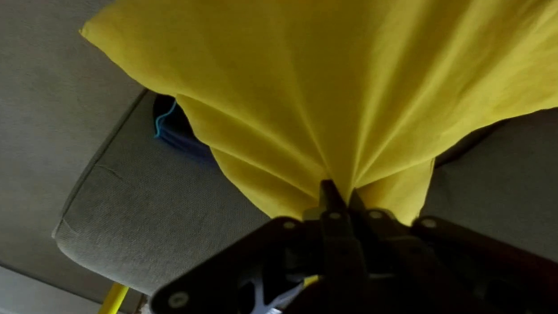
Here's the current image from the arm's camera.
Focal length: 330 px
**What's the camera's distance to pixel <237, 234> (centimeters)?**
That's 59.4 centimeters.

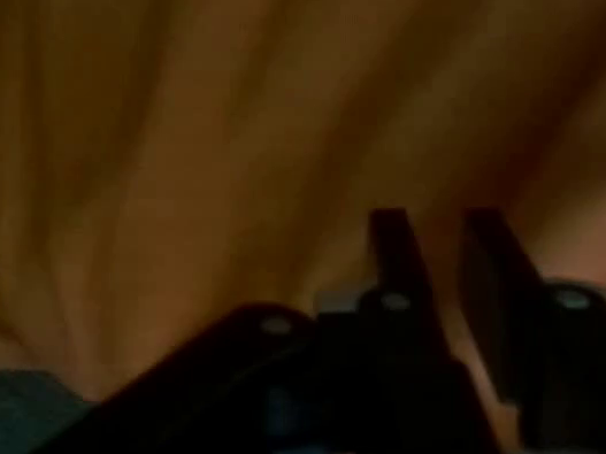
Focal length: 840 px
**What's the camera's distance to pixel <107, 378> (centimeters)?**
That's 26.6 centimeters.

